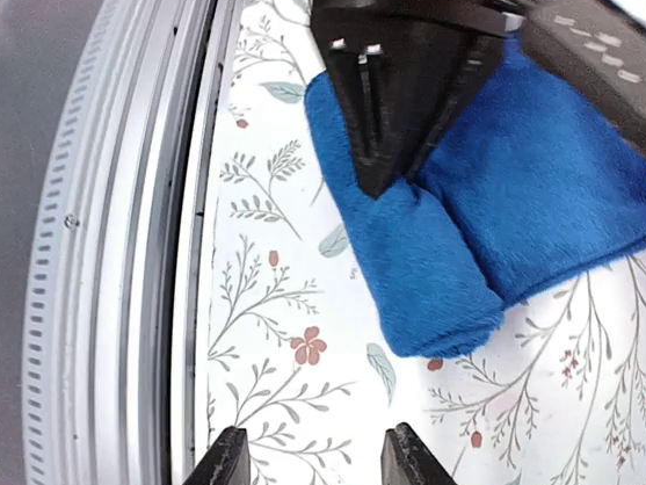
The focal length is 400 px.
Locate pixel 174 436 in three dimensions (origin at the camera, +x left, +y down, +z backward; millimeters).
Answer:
(92, 122, -215)

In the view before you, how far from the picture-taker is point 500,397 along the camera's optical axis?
16.3 centimetres

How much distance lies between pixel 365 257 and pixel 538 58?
0.097m

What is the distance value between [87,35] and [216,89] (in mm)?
202

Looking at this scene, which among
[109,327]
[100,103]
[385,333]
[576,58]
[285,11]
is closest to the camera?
[576,58]

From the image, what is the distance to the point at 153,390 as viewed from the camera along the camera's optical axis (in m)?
0.216

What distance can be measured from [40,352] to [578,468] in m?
0.347

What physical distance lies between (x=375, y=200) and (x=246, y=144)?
0.104 m

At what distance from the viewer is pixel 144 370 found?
0.703 ft

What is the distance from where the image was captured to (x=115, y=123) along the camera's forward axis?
0.261 metres

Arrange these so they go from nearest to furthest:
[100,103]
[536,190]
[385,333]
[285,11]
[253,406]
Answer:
[385,333]
[536,190]
[253,406]
[285,11]
[100,103]

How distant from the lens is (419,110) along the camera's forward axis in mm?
128

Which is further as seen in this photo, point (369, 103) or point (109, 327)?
point (109, 327)

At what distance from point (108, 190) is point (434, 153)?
21.4 cm

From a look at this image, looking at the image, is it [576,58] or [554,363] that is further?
[554,363]

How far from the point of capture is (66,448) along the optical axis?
21.0 centimetres

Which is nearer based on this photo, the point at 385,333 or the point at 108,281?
the point at 385,333

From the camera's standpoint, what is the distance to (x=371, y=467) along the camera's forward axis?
0.169m

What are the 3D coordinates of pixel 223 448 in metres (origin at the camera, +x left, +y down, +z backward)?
(0.022, 0.047, -0.079)

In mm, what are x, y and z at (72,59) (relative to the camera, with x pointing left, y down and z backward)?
(245, -180, -305)

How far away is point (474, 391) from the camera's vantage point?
167mm

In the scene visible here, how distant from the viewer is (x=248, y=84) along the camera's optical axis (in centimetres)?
23.7

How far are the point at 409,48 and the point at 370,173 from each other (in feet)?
0.188
